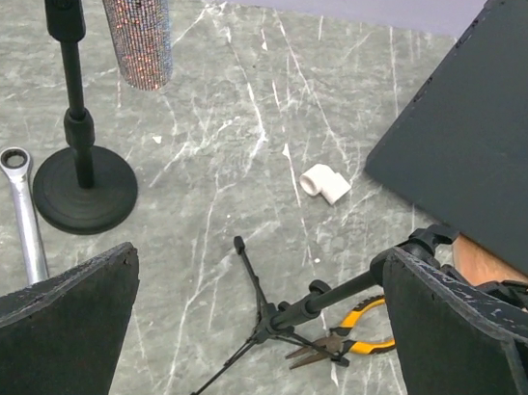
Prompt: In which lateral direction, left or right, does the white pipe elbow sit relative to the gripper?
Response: Right

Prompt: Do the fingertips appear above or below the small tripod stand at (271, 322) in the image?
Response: Above

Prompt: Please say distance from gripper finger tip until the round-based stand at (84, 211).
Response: About 36.9 cm

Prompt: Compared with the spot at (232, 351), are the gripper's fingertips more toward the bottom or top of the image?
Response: Top

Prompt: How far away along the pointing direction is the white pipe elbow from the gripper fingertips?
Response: About 29.9 cm

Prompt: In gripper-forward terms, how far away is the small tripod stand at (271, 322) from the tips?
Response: About 9.0 cm

